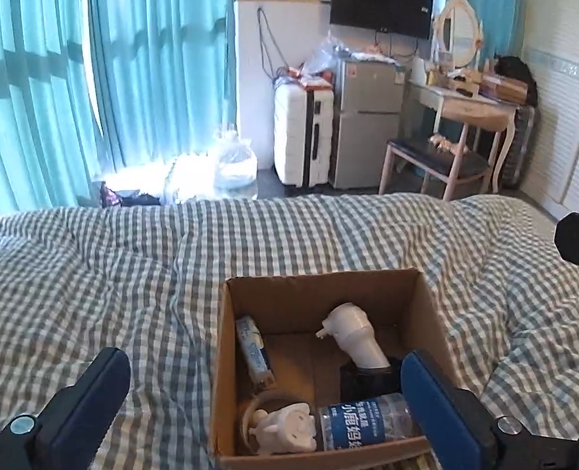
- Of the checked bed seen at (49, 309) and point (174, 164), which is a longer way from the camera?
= point (174, 164)
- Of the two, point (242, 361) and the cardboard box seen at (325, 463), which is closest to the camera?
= cardboard box seen at (325, 463)
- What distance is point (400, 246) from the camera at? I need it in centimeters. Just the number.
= 54.6
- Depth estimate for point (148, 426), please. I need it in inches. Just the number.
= 12.0
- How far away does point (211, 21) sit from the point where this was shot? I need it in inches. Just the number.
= 73.7
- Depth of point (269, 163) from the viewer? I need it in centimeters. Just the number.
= 235.9
